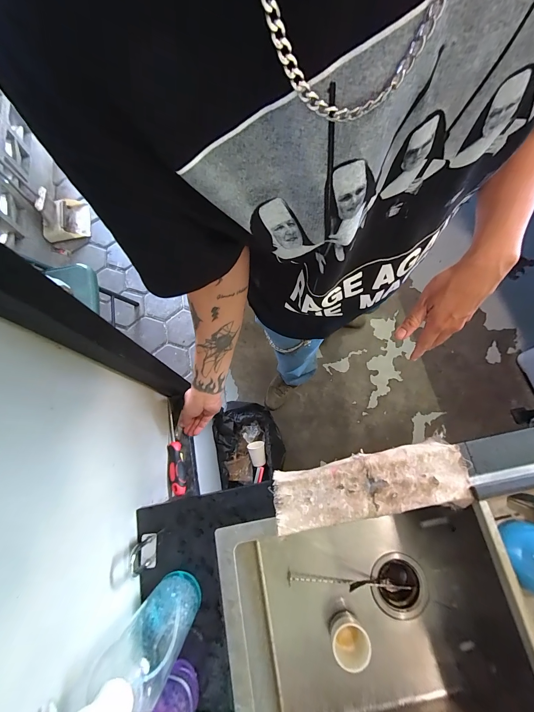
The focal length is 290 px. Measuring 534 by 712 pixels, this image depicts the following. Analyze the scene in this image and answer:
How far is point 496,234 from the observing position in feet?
1.104

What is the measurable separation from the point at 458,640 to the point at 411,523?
0.215 metres

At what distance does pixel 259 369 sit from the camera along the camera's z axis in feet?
4.805

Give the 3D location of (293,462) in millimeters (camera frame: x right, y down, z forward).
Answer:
(118, 472, 1286)

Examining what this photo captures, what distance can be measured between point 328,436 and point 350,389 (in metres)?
0.258

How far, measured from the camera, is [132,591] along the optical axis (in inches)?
15.20

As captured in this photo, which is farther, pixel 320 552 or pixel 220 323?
pixel 320 552

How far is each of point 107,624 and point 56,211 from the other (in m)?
2.283

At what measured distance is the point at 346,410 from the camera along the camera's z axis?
1382mm

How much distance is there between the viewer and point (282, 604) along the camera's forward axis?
55.8 centimetres

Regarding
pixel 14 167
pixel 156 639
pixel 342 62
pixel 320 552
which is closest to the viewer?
pixel 342 62

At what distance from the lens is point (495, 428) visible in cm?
138.7

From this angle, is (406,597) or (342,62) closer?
(342,62)

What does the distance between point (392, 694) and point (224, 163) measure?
829 millimetres

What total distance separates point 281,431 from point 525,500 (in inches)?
36.94

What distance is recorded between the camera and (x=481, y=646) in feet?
1.798

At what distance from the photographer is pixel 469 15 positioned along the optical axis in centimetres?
13.8

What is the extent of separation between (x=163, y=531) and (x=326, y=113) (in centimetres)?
50.7

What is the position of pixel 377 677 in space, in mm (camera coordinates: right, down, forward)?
(198, 579, 521)

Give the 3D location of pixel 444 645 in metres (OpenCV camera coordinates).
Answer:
(0.351, 0.571, 0.571)

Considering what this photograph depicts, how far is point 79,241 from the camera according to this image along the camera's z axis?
1837 millimetres

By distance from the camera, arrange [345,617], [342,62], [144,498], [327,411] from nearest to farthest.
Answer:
[342,62] → [144,498] → [345,617] → [327,411]

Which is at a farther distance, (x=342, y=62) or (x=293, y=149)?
(x=293, y=149)
